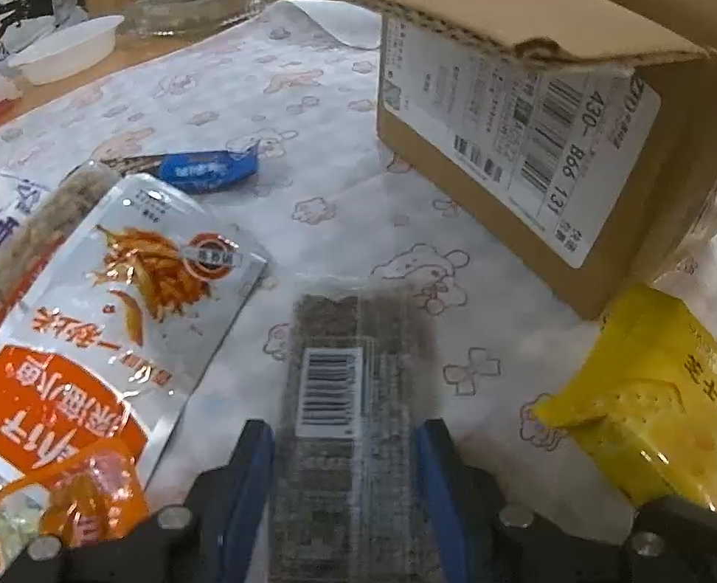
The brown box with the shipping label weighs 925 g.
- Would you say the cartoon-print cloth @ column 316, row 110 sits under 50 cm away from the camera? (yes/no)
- Yes
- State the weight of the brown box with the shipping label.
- 925 g
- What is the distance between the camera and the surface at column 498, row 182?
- 16.9 cm, roughly.
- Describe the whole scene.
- A gripper with dark fingers is positioned around a clear package with a barcode on a table covered by a pale cloth printed with cartoon outlines. Several colorful snack packets lie to the left, and a yellow packet and a brown box with a shipping label are on the right. A white bowl sits in the background at the upper left.
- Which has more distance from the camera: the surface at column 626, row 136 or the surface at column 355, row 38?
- I'd go with the surface at column 355, row 38.
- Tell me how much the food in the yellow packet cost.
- Can't tell from the photo.
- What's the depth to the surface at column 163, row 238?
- 15.7 cm, roughly.
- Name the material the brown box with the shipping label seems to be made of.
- Corrugated cardboard
